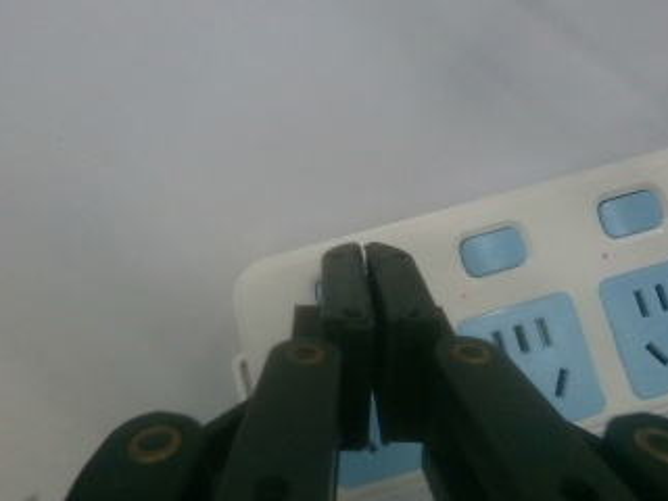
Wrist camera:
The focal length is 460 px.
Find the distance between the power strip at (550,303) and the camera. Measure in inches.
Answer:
5.1 inches
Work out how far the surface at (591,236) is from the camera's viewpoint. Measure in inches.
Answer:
5.2 inches
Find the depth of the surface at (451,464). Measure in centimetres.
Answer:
6.5 centimetres
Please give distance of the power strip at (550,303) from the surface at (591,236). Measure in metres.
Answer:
0.023 metres
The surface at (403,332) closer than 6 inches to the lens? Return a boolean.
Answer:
true
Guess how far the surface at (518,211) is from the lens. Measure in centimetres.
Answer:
13.2 centimetres
